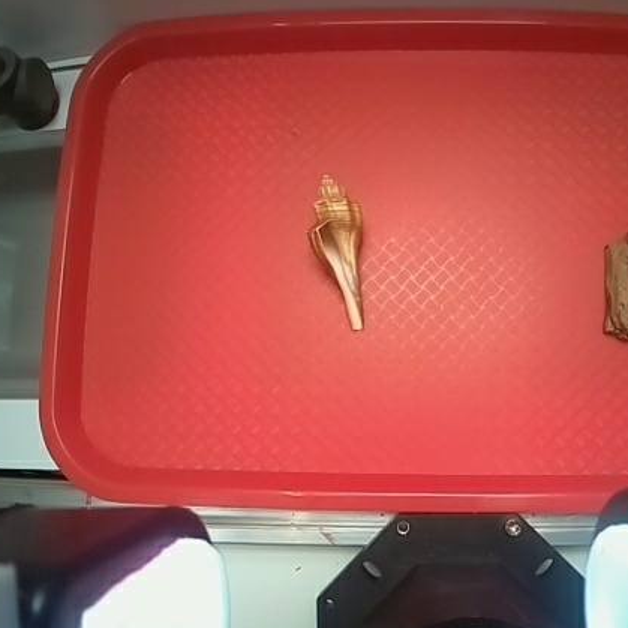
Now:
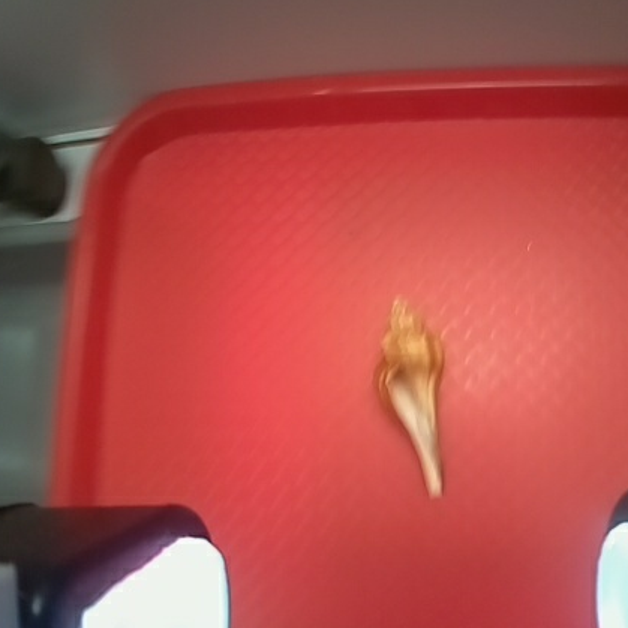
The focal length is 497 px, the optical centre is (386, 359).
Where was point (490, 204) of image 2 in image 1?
[404, 113]
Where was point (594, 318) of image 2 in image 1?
[482, 200]
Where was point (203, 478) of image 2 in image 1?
[171, 326]
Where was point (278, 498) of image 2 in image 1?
[232, 339]
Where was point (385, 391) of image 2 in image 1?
[319, 254]
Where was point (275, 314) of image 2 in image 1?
[231, 196]
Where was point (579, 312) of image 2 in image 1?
[471, 195]
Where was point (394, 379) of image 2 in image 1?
[326, 244]
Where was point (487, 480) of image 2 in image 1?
[399, 322]
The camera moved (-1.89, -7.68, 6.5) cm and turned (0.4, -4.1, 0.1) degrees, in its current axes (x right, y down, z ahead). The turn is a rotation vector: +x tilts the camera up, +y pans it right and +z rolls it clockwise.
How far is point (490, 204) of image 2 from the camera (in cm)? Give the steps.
Match in image 1: (404, 113)
Lens distortion: small
Corrected for the turn = (404, 113) rotated by (-0.4, 4.1, -0.1) degrees = (439, 116)
Shift in y = 116 − 204 = -88 px
Pixels from centre = 116 − 359 = -243 px
Depth = (focal length × move down − pixels from centre × move ahead) ÷ shift = (497 × (-7.68) − (-243) × 6.5) ÷ (-88) = (-3816.96 − (-1579.5)) ÷ (-88) = -2237.46 ÷ (-88) = 25.4 cm
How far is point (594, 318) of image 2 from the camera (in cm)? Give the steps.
Match in image 1: (482, 200)
Lens distortion: small
Corrected for the turn = (482, 200) rotated by (-0.4, 4.1, -0.1) degrees = (519, 201)
Shift in y = 201 − 318 = -117 px
Pixels from centre = 201 − 359 = -158 px
Depth = (focal length × move down − pixels from centre × move ahead) ÷ shift = (497 × (-7.68) − (-158) × 6.5) ÷ (-117) = (-3816.96 − (-1027)) ÷ (-117) = -2789.96 ÷ (-117) = 23.8 cm
